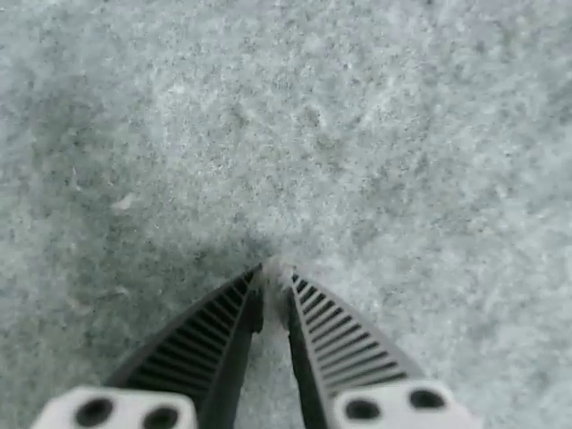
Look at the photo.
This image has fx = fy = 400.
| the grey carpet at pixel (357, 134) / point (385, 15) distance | 4 cm |
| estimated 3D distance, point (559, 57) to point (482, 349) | 9 cm |
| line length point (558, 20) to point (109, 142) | 15 cm |
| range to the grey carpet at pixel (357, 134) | 13 cm |
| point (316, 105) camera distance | 13 cm |
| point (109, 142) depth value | 15 cm |
